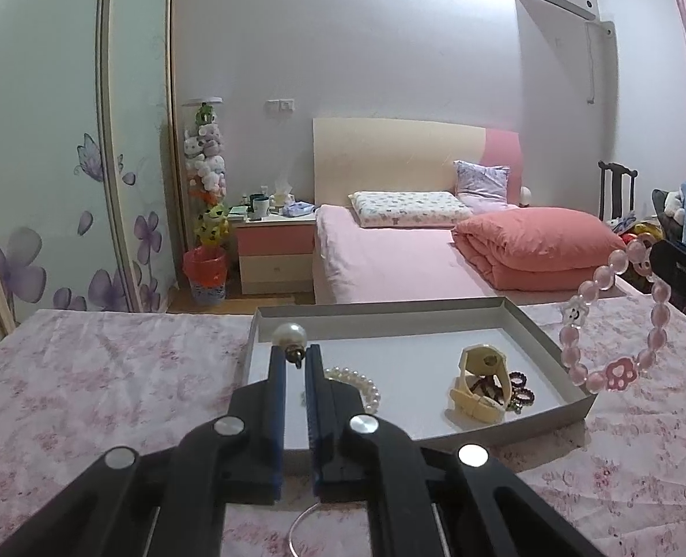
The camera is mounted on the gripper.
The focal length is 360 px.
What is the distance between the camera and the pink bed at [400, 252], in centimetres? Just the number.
155.0
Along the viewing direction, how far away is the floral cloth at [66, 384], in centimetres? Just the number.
28.1
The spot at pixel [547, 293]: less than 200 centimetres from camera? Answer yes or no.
Yes.
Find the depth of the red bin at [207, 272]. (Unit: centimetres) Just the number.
185.7
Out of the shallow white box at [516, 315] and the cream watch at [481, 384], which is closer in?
cream watch
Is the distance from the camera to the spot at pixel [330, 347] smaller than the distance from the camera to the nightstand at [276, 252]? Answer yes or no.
Yes.
